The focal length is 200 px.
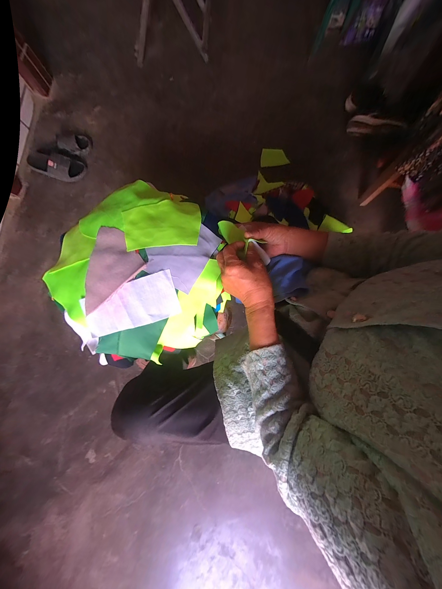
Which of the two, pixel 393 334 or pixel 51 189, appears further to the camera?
pixel 51 189

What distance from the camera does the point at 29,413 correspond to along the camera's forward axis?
0.728 m

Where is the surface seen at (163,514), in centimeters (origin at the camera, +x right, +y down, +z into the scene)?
(-19.1, 72.6, 65.8)

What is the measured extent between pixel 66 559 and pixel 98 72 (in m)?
2.213

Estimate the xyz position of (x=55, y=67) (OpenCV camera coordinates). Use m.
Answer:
(-1.063, -1.463, 1.281)

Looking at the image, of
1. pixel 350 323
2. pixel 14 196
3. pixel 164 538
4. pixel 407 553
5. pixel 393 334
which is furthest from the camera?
pixel 14 196

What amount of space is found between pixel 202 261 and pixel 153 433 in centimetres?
31.3

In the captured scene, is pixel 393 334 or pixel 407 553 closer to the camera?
pixel 407 553

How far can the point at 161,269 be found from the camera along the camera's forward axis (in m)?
0.352

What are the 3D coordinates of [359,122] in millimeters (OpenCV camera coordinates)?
(728, -908, 1050)

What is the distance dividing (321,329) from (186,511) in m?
0.800

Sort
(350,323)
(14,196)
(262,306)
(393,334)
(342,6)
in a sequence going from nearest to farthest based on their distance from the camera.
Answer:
1. (393,334)
2. (350,323)
3. (262,306)
4. (14,196)
5. (342,6)

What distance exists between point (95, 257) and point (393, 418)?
1.472ft

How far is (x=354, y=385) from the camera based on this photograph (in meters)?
0.203

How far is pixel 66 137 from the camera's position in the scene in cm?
102.0

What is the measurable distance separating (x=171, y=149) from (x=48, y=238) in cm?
84.2

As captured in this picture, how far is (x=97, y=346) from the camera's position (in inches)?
14.47

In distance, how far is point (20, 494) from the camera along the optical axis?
0.685 m

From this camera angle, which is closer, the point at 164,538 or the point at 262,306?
the point at 262,306

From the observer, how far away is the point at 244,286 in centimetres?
31.2

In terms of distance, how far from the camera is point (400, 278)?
23.4 centimetres

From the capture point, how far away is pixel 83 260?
1.179 ft

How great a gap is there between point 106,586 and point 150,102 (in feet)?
6.939
